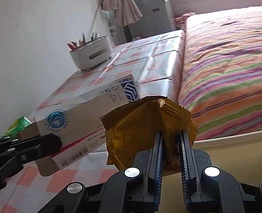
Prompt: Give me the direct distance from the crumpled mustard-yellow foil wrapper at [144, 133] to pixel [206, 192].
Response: ~7.0 centimeters

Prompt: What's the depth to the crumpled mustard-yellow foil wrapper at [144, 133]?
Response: ~13.3 centimeters

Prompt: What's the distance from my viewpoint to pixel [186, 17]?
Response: ~208.0 centimeters

